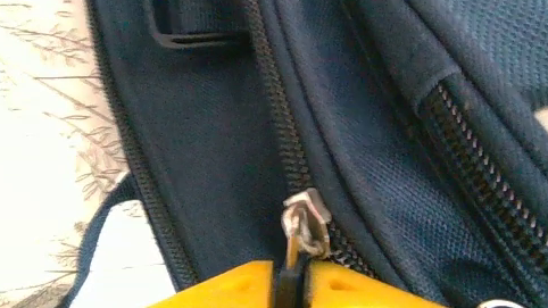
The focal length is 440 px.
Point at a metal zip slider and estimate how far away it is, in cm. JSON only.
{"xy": [305, 218], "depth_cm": 9.1}
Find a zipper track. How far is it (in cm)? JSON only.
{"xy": [545, 244], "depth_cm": 8.5}
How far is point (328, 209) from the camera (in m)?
0.092
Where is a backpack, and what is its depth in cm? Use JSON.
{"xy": [479, 127], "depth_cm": 9.0}
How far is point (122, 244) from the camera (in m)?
0.175
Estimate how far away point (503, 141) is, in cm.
8.8
